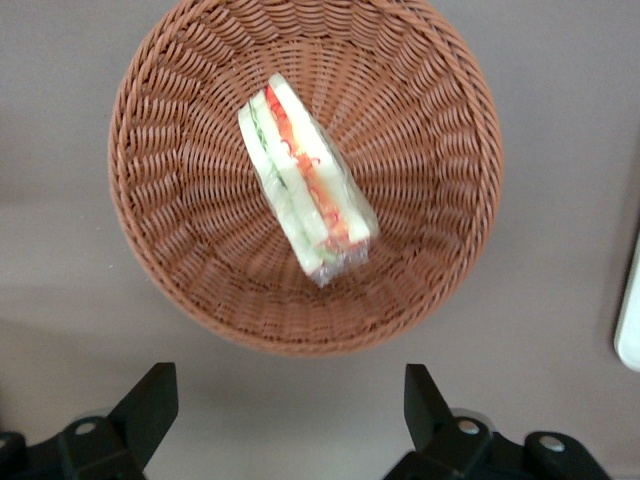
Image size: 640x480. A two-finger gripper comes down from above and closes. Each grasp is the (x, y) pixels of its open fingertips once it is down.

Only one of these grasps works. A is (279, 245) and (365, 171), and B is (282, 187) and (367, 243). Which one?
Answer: A

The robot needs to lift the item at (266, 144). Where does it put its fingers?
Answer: [[268, 248], [370, 157]]

